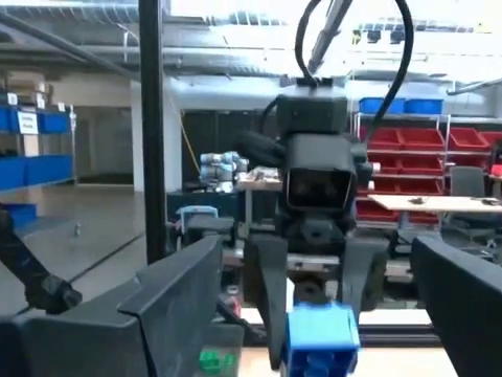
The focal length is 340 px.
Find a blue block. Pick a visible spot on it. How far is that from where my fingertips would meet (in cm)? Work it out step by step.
Where the fingertips would meet: at (319, 249), depth ≈ 10.9 cm
Blue block: at (321, 326), depth ≈ 15.5 cm
Forward = object depth − fingertip depth = 15.5 − 10.9 = 4.6 cm
Right of the fingertips ≈ 0.6 cm
Down from the fingertips ≈ 4.3 cm
Total distance = √(forward² + right² + down²) = √(4.6² + 0.6² + 4.3²) = 6.3 cm
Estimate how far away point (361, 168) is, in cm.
23.1
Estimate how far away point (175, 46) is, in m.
4.99
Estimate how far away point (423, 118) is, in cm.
425.5
